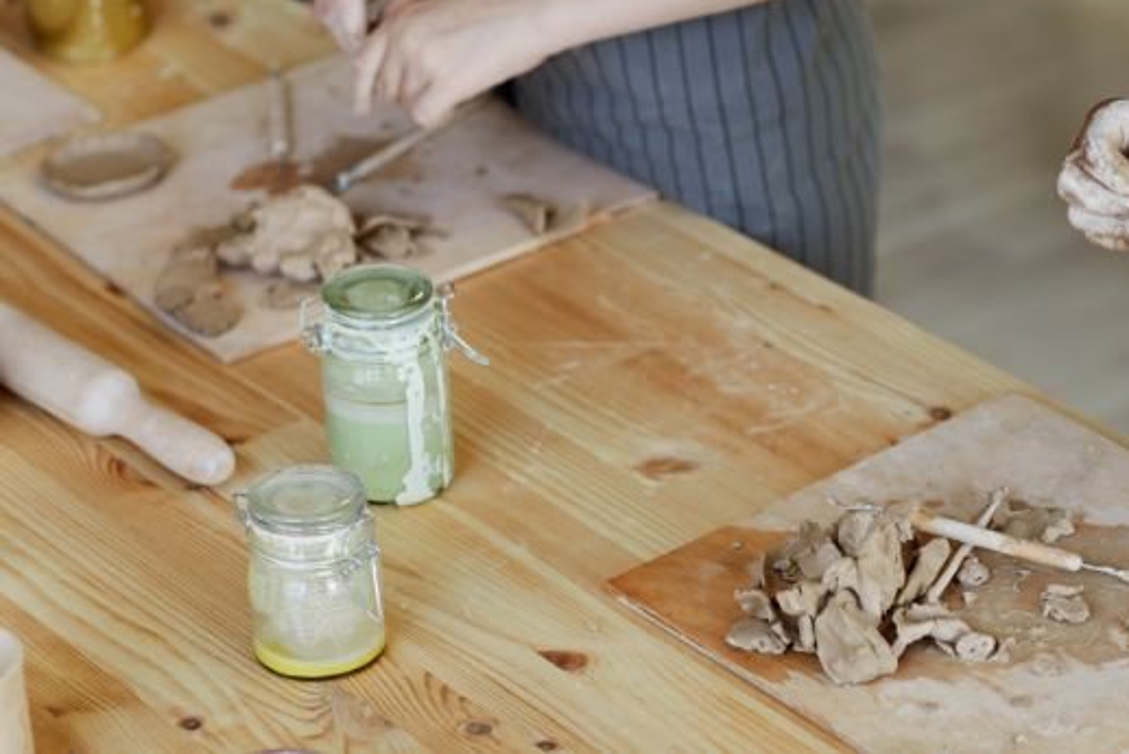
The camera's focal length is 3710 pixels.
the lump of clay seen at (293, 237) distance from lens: 243 cm
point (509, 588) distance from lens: 212 cm
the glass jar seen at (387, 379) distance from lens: 217 cm
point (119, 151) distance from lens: 259 cm
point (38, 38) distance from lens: 278 cm
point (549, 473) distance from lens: 223 cm
